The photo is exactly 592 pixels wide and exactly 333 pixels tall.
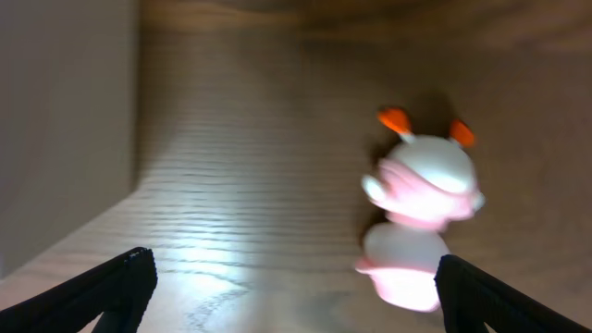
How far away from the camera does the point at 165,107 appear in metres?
0.194

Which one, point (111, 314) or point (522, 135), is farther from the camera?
point (522, 135)

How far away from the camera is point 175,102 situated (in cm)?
19.4

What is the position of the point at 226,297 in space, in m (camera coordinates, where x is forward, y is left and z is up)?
(0.226, 0.051, -0.100)

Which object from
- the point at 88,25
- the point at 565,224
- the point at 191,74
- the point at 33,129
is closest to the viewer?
the point at 33,129

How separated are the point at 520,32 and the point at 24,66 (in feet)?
0.861

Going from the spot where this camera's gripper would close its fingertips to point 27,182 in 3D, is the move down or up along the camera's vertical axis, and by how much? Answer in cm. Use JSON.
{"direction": "up", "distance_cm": 2.8}

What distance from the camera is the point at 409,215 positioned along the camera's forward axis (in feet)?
0.583

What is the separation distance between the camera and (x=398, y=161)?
17.6cm

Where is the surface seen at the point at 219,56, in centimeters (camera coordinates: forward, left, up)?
(18.8, 4.6, 6.8)

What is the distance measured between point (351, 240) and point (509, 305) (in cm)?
15.6

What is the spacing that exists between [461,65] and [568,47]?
0.233 feet

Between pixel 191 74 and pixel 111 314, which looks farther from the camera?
pixel 191 74

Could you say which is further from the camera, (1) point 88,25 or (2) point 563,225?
(2) point 563,225

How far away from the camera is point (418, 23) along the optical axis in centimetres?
18.8

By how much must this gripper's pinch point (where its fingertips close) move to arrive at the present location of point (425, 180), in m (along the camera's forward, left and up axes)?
(0.070, -0.073, 0.026)

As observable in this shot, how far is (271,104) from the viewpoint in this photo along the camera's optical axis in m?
0.196

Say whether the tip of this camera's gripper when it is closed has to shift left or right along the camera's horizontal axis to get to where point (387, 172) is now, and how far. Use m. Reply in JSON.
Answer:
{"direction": "right", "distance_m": 0.056}

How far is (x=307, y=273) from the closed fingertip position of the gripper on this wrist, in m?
0.137

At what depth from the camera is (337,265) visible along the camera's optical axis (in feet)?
0.732

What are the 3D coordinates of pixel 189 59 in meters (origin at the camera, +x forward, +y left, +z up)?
(0.188, 0.066, 0.066)

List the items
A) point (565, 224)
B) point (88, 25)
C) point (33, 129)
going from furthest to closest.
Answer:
point (565, 224) > point (88, 25) > point (33, 129)

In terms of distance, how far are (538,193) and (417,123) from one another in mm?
107

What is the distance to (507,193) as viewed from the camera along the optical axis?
0.215 metres

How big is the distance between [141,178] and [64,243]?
3.02 inches

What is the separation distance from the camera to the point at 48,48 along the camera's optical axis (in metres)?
0.118

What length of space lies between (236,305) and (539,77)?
10.53 inches
